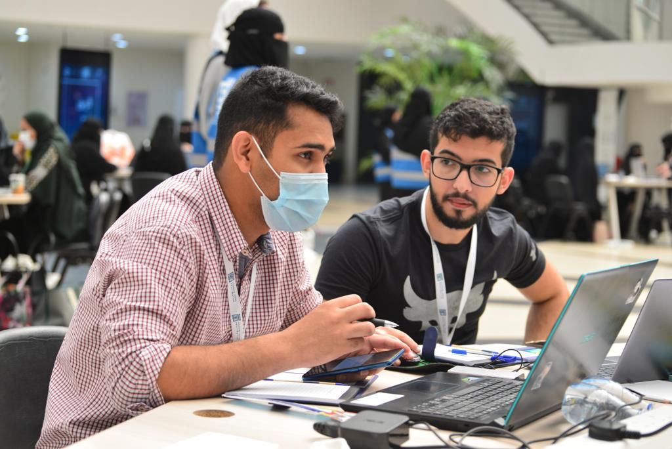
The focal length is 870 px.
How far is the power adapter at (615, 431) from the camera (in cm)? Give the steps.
Edge pixels: (588, 429), (641, 434)
Physical span: about 8.7 cm
Apparent span = sqrt((641 - 588)^2 + (434 - 429)^2) = 53 px
Depth = focal length * physical span / apparent span = 870 * 8.7 / 53 = 142.8 cm
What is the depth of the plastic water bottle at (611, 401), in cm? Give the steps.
Edge pixels: (562, 413), (651, 404)
Physical span: about 15.8 cm
Apparent span = sqrt((651 - 562)^2 + (413 - 404)^2) = 89 px
Depth = focal length * physical span / apparent span = 870 * 15.8 / 89 = 154.4 cm
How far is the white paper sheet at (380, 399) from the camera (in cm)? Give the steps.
Edge pixels: (350, 402), (403, 395)
Physical span: about 9.8 cm
Apparent span = sqrt((403 - 350)^2 + (402 - 395)^2) = 53 px
Depth = focal length * physical span / apparent span = 870 * 9.8 / 53 = 160.9 cm
